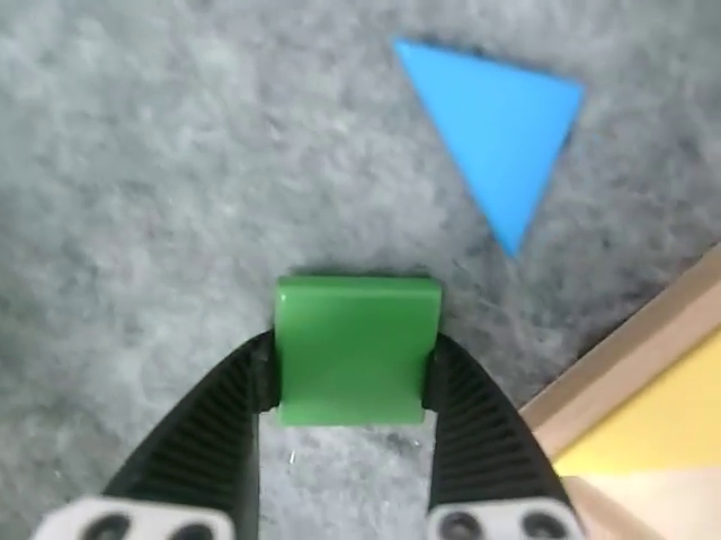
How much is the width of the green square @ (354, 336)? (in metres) 0.033 m.
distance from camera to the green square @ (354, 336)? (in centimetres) 10.9 cm.
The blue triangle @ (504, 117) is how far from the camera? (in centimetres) 9.2 cm.
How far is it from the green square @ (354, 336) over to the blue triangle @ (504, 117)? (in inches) 2.1 in.
